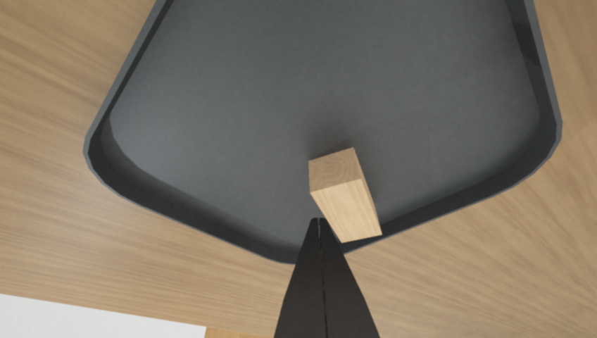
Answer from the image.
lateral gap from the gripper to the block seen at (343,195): right 1.6cm
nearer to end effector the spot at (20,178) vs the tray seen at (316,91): the tray seen at (316,91)
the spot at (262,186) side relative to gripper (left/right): left
